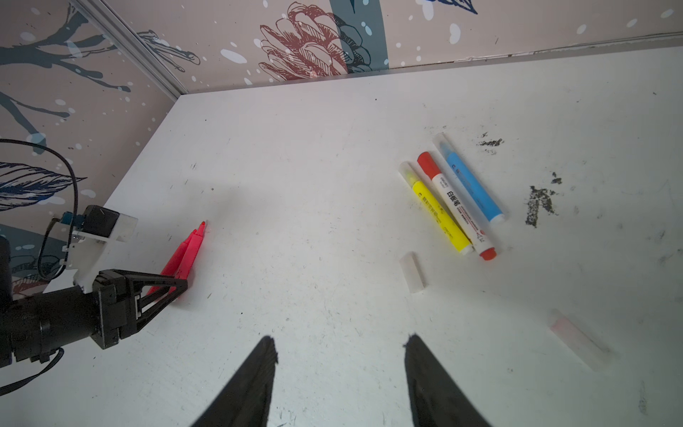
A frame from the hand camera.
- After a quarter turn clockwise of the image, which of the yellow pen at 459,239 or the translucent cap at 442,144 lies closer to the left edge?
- The yellow pen.
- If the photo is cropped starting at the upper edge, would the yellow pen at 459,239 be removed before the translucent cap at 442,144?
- No.
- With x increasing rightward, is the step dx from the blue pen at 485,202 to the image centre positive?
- No.
